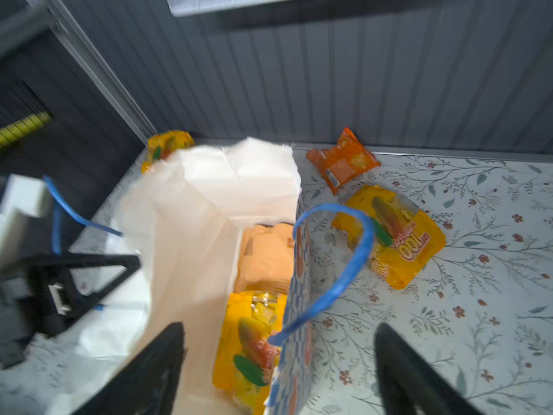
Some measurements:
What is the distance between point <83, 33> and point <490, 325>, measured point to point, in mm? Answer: 1052 mm
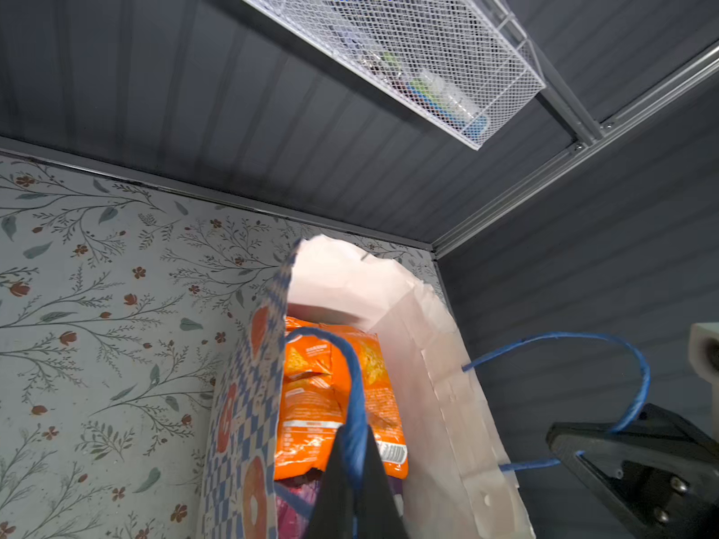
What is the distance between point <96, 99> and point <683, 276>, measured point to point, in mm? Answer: 979 mm
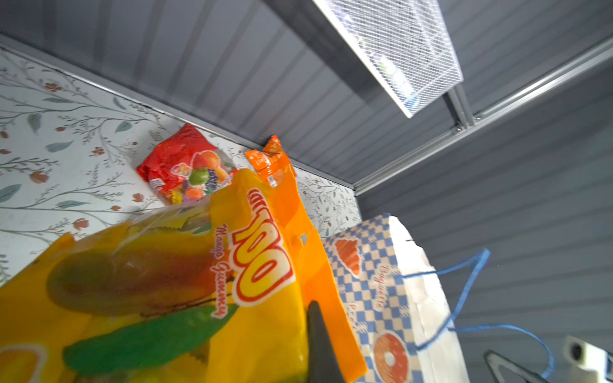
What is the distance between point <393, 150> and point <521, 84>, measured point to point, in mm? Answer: 378 mm
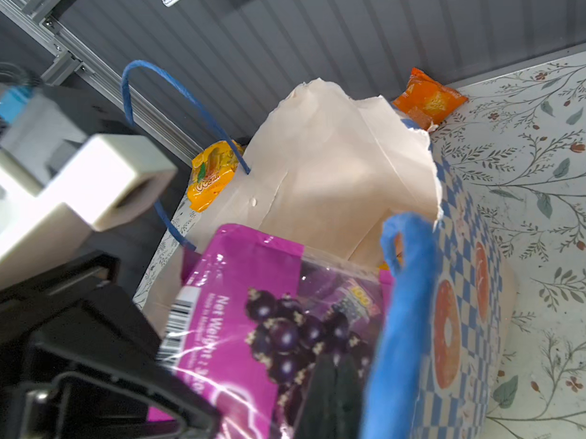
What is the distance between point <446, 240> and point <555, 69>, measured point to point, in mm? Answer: 491 mm
